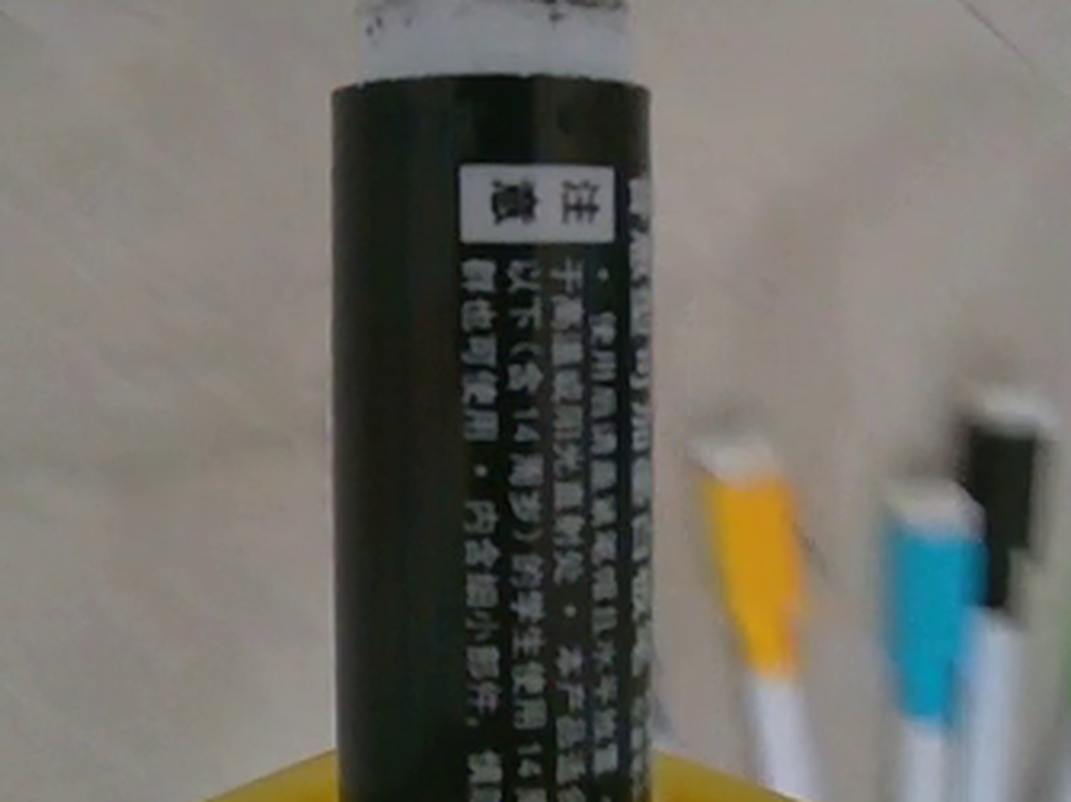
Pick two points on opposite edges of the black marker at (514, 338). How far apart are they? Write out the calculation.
Real size: about 1.5 cm
Edges: (338, 340), (648, 337)
Apparent size = sqrt((648 - 338)^2 + (340 - 337)^2) = 310 px
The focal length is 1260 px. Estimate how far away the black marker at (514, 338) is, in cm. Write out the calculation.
Depth = focal length * real size / apparent size = 1260 * 1.5 / 310 = 6.1 cm
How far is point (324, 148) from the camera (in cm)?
20.5
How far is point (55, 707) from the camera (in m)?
0.200
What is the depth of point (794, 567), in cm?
21.3
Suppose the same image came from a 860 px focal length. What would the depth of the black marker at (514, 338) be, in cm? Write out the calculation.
Depth = focal length * real size / apparent size = 860 * 1.5 / 310 = 4.2 cm
